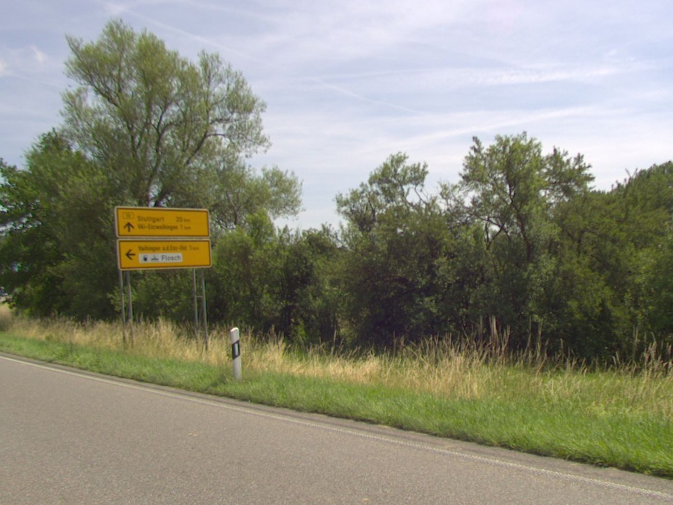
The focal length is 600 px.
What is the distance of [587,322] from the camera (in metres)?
14.7

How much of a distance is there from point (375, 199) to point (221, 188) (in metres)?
15.1

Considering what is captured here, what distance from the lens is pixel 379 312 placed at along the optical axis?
1919cm

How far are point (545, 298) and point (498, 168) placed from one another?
154 inches

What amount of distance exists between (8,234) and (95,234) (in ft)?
63.6

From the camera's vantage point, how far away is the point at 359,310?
60.1ft

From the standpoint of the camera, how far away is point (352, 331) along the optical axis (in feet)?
64.1

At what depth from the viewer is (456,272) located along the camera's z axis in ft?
59.7

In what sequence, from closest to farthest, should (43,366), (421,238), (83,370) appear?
1. (83,370)
2. (43,366)
3. (421,238)

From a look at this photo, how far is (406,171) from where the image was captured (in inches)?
862

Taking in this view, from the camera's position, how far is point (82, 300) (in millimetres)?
35150

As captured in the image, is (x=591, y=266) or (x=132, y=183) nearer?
(x=591, y=266)

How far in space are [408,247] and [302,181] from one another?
21.6 m

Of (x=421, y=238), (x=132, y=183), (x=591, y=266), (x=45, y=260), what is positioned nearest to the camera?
(x=591, y=266)

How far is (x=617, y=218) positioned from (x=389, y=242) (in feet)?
21.9

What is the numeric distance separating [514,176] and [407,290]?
4.95m

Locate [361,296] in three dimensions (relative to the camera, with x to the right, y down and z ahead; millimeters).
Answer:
(791, 1344, 18871)

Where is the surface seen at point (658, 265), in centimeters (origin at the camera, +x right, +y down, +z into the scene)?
(891, 34, 1603)

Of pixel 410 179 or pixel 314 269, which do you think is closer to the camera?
pixel 410 179

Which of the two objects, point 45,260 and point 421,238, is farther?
point 45,260

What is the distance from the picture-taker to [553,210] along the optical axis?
18.4m

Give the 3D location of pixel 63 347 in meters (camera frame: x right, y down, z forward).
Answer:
(-8.01, 2.75, 18.25)

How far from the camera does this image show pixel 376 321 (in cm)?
1952
